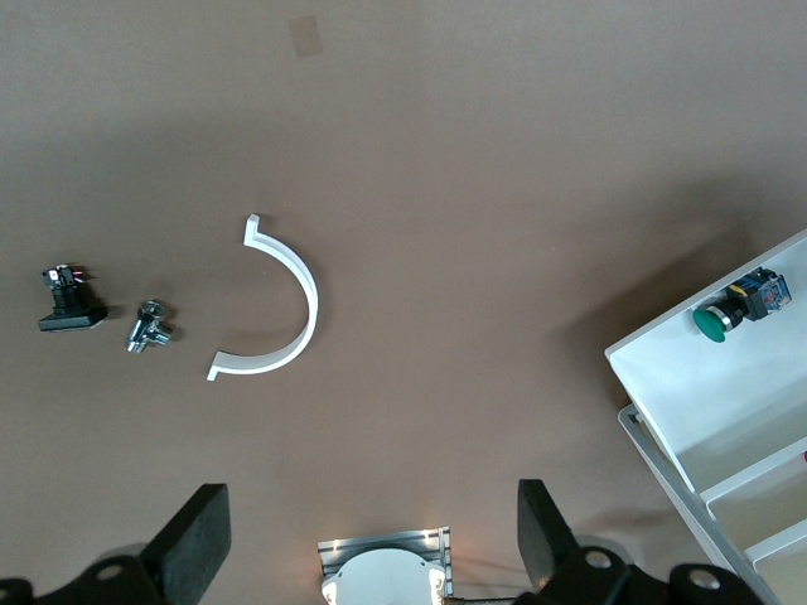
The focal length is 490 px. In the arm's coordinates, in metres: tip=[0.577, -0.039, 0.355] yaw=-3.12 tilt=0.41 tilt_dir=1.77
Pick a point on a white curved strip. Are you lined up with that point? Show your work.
White curved strip: at (231, 364)
Going straight down, the gripper lands at: (365, 201)
Error right in the picture ≈ -0.158 m
Error up in the picture ≈ -0.169 m
Picture right, in the arm's axes = (cos(yaw), sin(yaw)) = (cos(-3.12), sin(-3.12)) = (-1.000, -0.022)
Picture up, in the arm's axes = (-sin(yaw), cos(yaw)) = (0.022, -1.000)
Move = error right * picture right + error up * picture up = -0.158 * (-1.000, -0.022) + (-0.169) * (0.022, -1.000) = (0.154, 0.172) m
New position = tip + move = (0.577, -0.039) + (0.154, 0.172) = (0.731, 0.133) m
Length of the move = sqrt(0.154^2 + 0.172^2) = 0.231 m
Lined up (within 0.02 m)? 0.231 >= 0.02, so no
